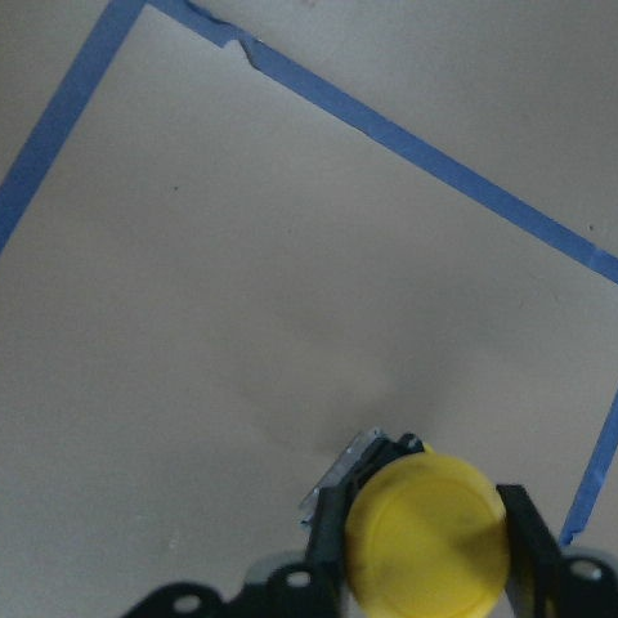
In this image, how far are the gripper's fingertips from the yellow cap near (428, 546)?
The gap is 1.0 inches.
